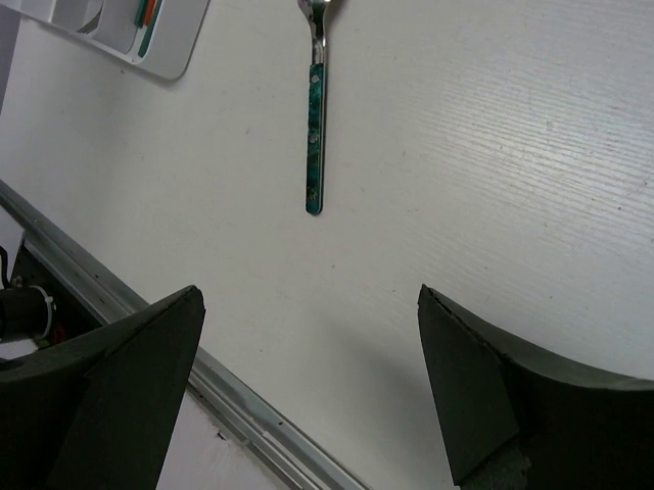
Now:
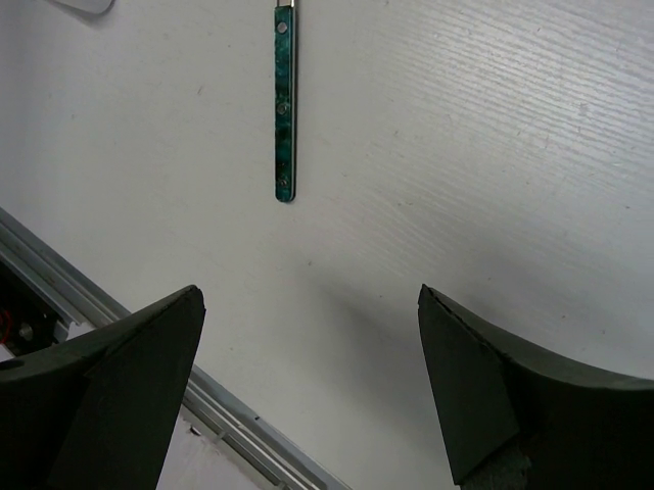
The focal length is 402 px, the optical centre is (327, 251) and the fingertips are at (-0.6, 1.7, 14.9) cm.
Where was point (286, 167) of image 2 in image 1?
[315, 185]
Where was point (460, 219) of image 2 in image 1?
[457, 220]
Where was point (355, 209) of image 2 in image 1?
[371, 217]
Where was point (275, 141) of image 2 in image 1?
[306, 164]
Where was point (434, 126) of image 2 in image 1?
[434, 146]
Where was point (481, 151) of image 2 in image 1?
[472, 163]
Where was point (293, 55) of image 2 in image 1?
[323, 100]
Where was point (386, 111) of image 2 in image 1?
[396, 137]
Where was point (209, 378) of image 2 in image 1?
[240, 383]
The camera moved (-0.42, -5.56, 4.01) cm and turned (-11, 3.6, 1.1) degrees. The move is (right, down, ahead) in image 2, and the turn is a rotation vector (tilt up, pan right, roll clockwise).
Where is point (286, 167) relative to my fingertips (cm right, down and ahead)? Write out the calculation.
In image 1: (315, 185)
Lens distortion: small
With the camera's turn undone = (315, 185) rotated by (11, -3.6, -1.1) degrees = (286, 102)
Disparity in y = 102 - 167 = -65 px
Pixels from centre = 102 - 251 = -149 px
Depth = (focal length * move down - pixels from centre * move ahead) / disparity = (402 * (-5.56) - (-149) * 4.01) / (-65) = (-2235.12 - (-597.49)) / (-65) = -1637.63 / (-65) = 25.2 cm
Right of the camera = (x - centre x) * depth / focal length = (286 - 327) * 25.2 / 402 = -2.6 cm
Down from the camera = (y - centre y) * depth / focal length = (167 - 251) * 25.2 / 402 = -5.3 cm
From the fingertips = (right, down, depth) - fingertips = (-2.6, -5.3, 25.2) - (-0.6, 1.7, 14.9) = (-2.0, -7.0, 10.3) cm
Between the fingers? no
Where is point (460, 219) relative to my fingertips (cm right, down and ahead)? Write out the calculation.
In image 1: (457, 220)
Lens distortion: small
With the camera's turn undone = (457, 220) rotated by (11, -3.6, -1.1) degrees = (432, 139)
Disparity in y = 139 - 219 = -80 px
Pixels from centre = 139 - 251 = -112 px
Depth = (focal length * move down - pixels from centre * move ahead) / disparity = (402 * (-5.56) - (-112) * 4.01) / (-80) = (-2235.12 - (-449.12)) / (-80) = -1786 / (-80) = 22.3 cm
Right of the camera = (x - centre x) * depth / focal length = (460 - 327) * 22.3 / 402 = 7.4 cm
Down from the camera = (y - centre y) * depth / focal length = (219 - 251) * 22.3 / 402 = -1.8 cm
From the fingertips = (right, down, depth) - fingertips = (7.4, -1.8, 22.3) - (-0.6, 1.7, 14.9) = (8.0, -3.5, 7.4) cm
Between the fingers? no
